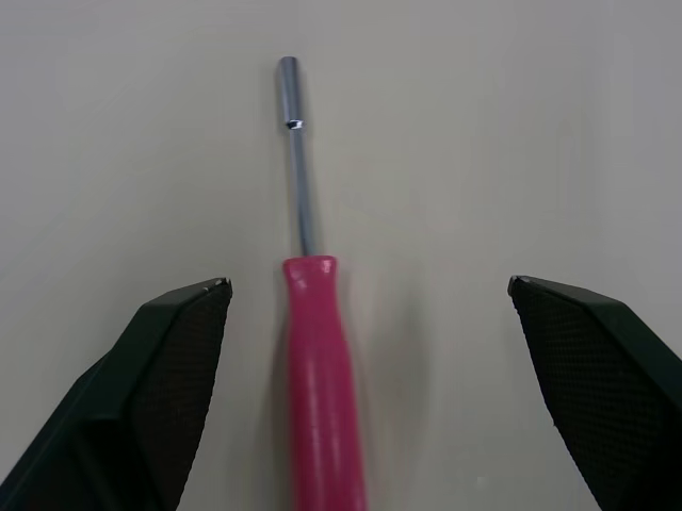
Prompt: Which one's further back, pixel (271, 151) or pixel (99, 371)?
Response: pixel (271, 151)

Prompt: In this picture, how far from the camera is pixel (439, 390)? Round it.
Response: 5 inches

Prompt: Is pixel (273, 442) nearer the camera than pixel (270, 246), or is it the reverse?
Response: pixel (273, 442)

Prompt: Looking at this photo, what's the depth of pixel (315, 269)? Round it.
Response: 5 inches

Prompt: Is pixel (438, 291) in excess of 13 inches from the lens? Return a boolean.
Response: false

